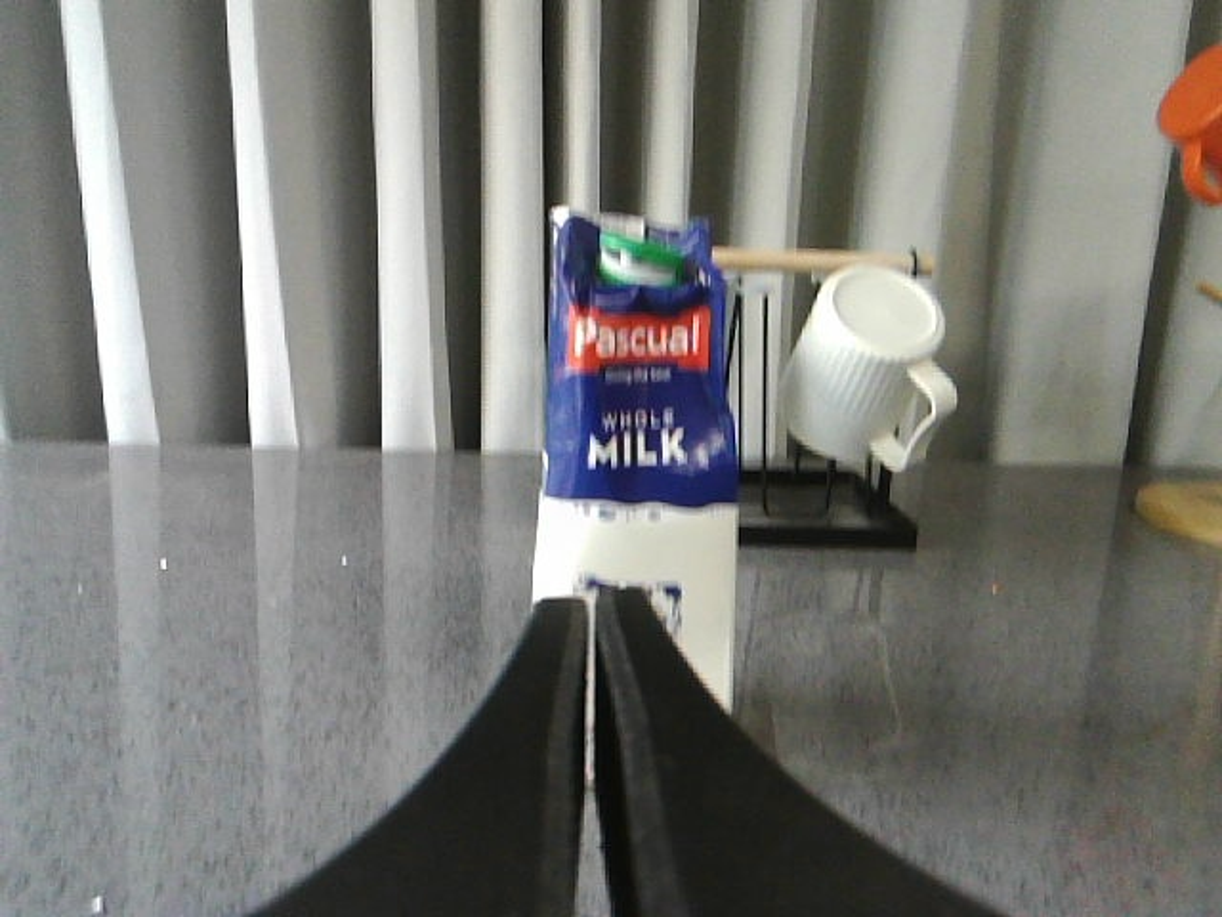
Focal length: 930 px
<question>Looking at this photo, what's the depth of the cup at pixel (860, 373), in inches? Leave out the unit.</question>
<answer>21.4</answer>
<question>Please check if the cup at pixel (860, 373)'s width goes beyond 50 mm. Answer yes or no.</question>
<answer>Yes.</answer>
